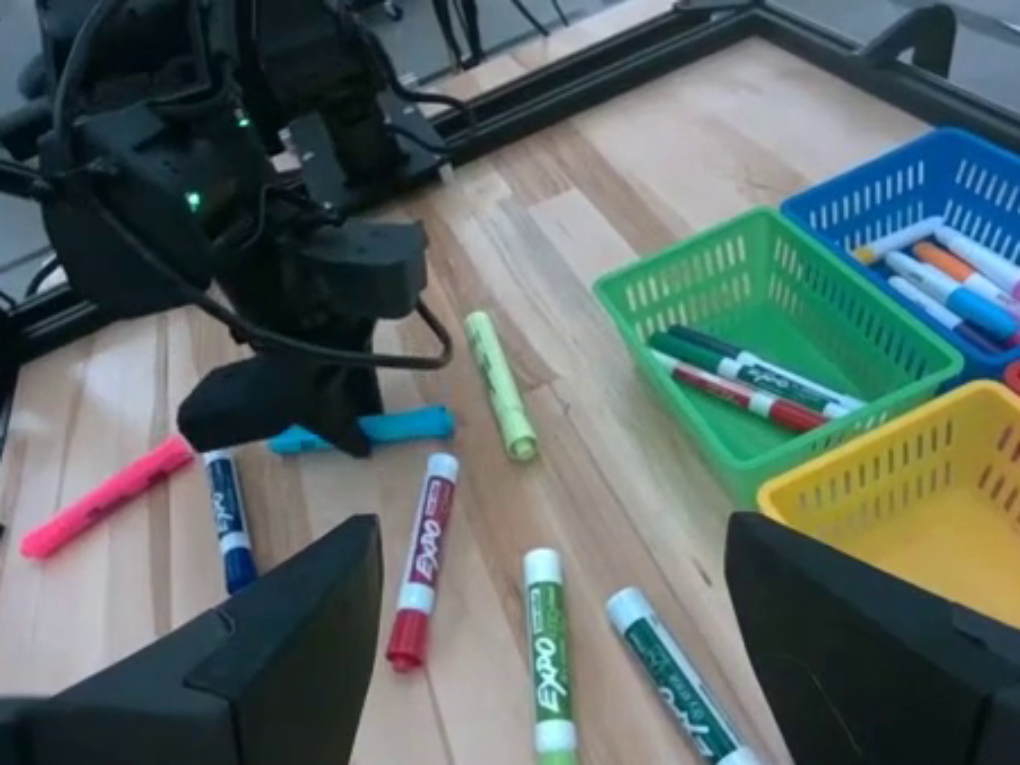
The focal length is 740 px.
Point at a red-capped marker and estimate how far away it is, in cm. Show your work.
Location: (439, 485)
Endpoints: (402, 672), (442, 453)
Span in the image = sqrt((442 - 402)**2 + (672 - 453)**2) = 223 px
Physical span ~ 11.9 cm
Distance = focal length * physical span / span in the image = 740 * 11.9 / 223 = 39.5 cm
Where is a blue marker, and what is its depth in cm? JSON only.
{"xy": [238, 557], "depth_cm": 40.7}
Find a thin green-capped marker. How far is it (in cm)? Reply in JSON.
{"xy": [711, 732], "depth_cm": 28.3}
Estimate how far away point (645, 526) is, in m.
0.365
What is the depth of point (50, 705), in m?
0.039
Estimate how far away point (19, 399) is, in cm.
60.7
